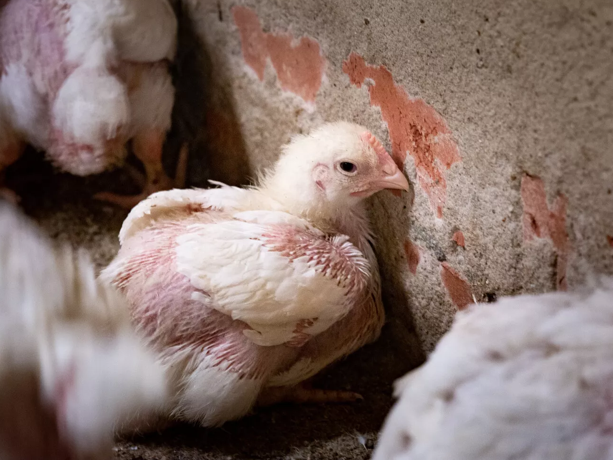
Depth reading at the white chicken at column 260, row 276? (in cm)
=> 61.6 centimeters.
